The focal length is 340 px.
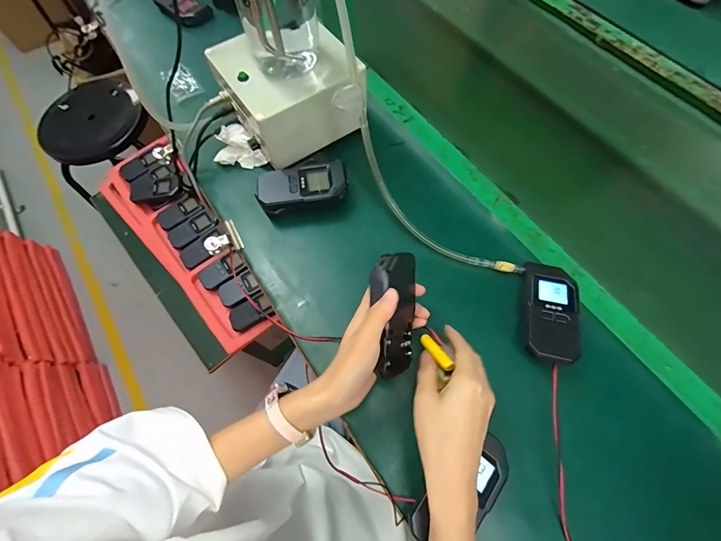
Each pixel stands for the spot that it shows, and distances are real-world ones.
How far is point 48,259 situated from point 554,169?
1.550m

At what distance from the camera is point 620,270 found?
0.552 metres

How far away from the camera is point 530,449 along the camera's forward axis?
0.346 meters

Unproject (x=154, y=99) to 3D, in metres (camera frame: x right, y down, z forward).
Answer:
(-0.351, -0.291, 0.574)

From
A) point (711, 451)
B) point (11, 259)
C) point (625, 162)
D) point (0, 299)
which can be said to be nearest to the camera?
point (711, 451)

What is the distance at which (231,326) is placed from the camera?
25.88 inches

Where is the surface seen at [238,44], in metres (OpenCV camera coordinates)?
(-0.156, -0.290, 0.432)

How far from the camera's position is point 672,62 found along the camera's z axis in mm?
538

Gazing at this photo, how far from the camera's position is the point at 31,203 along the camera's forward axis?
124.0 cm

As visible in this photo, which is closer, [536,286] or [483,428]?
[483,428]

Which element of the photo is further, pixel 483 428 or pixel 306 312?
pixel 306 312

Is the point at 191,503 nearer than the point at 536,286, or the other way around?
the point at 191,503

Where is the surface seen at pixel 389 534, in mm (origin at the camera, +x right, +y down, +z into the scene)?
(40, 361, 461)

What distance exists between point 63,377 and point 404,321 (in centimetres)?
109.7

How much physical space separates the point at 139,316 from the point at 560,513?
1.247 meters

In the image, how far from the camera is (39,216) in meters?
1.269

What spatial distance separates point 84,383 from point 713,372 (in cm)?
141.6

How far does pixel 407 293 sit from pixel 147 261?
2.246 ft

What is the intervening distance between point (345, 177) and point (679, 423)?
0.467 m

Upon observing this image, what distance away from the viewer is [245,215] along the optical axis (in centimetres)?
47.1

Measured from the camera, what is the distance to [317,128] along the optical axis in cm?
46.0

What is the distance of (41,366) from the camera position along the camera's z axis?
90.6cm

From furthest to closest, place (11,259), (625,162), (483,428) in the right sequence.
(11,259) → (625,162) → (483,428)
